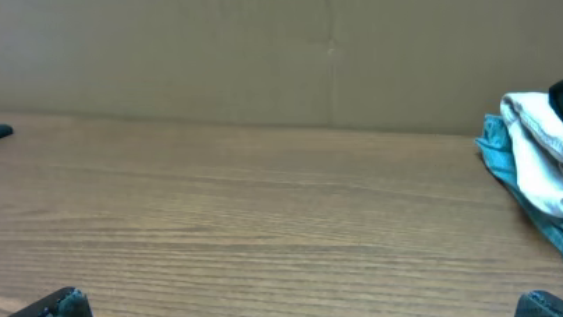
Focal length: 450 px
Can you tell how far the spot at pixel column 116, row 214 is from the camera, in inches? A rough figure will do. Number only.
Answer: 19
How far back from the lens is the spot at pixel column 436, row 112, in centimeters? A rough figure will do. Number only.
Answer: 59
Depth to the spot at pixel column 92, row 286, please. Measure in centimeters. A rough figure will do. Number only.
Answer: 38
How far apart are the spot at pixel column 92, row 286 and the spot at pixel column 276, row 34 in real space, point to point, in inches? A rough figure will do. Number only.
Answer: 15
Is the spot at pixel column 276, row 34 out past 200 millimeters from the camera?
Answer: Yes
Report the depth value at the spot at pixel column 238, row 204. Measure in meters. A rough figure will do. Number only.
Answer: 0.48
